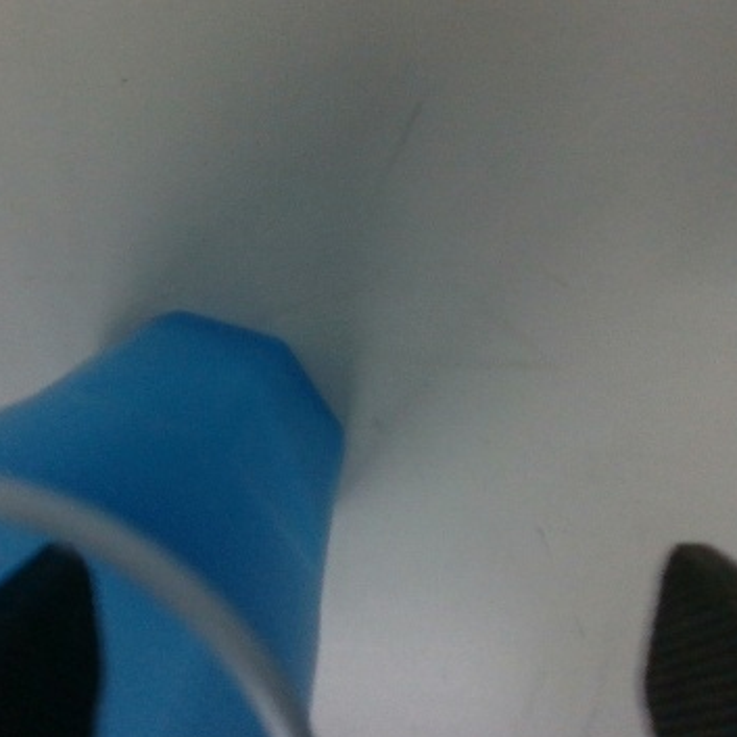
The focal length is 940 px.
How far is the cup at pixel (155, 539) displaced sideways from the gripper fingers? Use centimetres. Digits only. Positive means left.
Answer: +2.6
